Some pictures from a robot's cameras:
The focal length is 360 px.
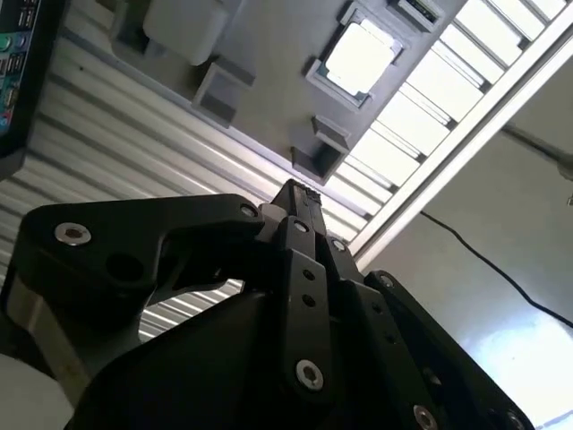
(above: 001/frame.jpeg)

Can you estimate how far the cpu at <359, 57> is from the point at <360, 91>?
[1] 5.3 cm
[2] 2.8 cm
2
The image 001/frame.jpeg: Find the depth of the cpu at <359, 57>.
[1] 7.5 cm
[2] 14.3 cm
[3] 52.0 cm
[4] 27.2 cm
4
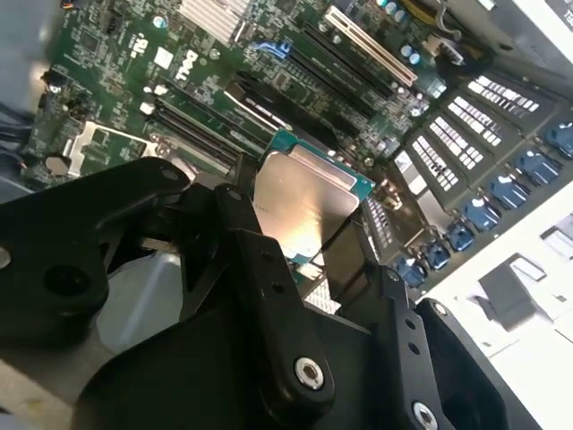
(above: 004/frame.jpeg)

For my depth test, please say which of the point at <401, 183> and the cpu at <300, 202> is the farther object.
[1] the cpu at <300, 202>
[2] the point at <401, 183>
2
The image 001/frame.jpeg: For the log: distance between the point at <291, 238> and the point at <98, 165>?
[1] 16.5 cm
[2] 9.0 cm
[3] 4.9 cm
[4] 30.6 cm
4
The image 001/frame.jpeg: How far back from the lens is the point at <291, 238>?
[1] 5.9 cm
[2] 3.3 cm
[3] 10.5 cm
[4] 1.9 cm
3
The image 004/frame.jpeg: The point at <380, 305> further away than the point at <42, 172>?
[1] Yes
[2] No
2
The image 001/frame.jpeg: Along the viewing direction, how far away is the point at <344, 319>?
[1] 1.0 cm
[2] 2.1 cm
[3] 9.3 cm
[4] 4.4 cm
3
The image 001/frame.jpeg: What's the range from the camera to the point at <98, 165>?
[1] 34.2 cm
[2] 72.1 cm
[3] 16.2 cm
1
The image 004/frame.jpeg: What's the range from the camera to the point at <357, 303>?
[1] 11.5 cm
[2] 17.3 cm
1
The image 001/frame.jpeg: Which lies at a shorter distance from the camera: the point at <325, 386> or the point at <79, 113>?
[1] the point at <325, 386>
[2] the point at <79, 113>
1
